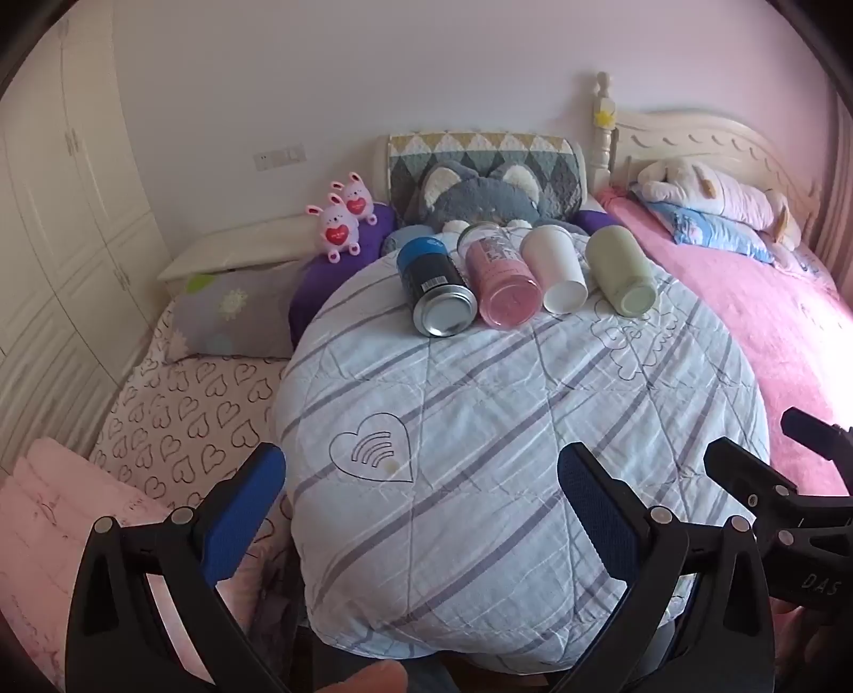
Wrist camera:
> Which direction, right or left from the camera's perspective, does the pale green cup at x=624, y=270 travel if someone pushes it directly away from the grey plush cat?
right
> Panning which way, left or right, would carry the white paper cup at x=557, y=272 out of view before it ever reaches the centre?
left
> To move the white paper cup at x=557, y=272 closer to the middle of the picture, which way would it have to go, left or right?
left
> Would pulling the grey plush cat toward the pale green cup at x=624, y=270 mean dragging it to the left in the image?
no
